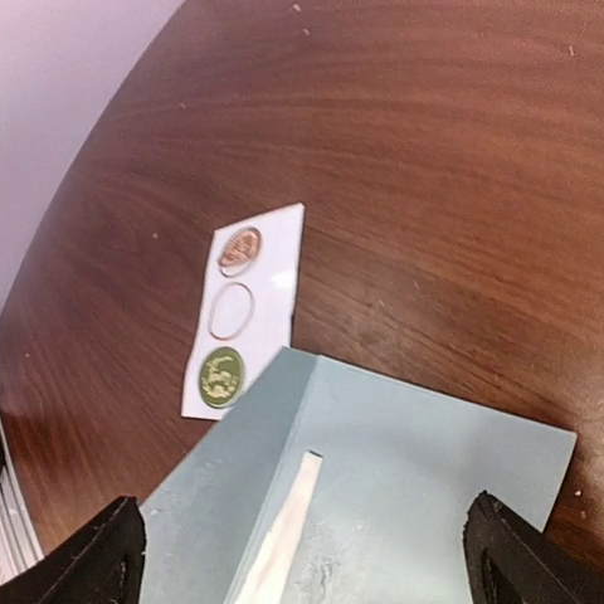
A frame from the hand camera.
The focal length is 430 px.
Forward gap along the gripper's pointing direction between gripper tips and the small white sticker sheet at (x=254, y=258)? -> 0.159 meters
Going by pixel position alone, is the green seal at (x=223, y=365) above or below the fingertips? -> above
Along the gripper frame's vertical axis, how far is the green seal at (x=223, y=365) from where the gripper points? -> down: 0.032 meters
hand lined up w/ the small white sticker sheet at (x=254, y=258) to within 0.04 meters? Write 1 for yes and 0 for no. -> 1
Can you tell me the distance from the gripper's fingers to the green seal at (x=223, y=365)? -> 0.133 meters
